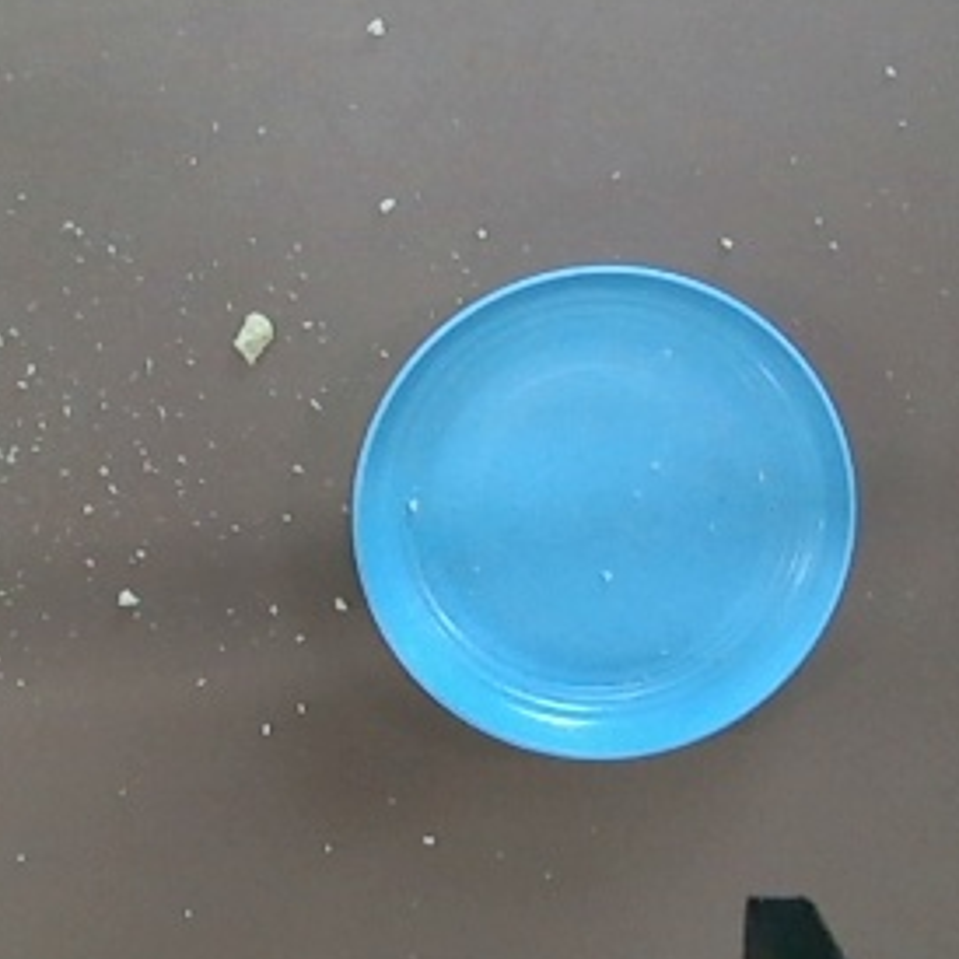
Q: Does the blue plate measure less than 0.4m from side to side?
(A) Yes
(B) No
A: (A)
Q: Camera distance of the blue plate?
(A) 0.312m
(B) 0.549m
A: (B)
